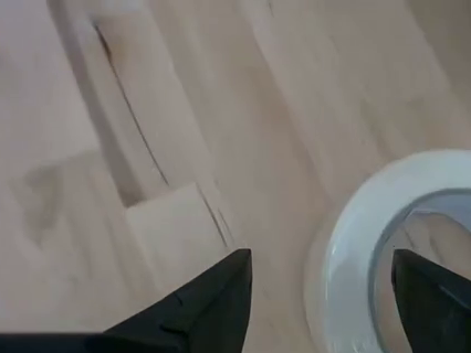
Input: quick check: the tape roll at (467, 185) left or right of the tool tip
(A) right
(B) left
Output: A
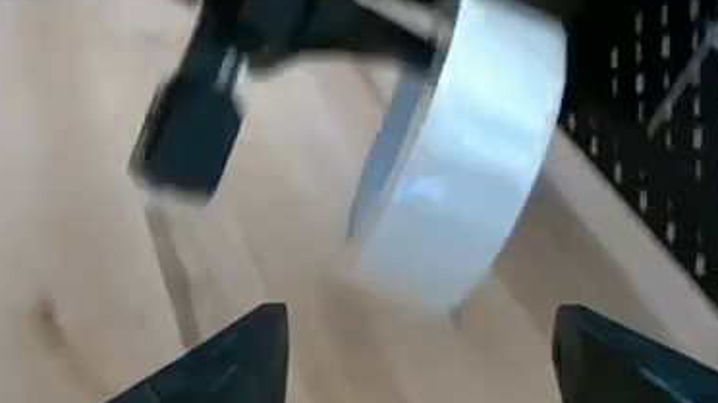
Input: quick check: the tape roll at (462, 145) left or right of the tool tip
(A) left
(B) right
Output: B
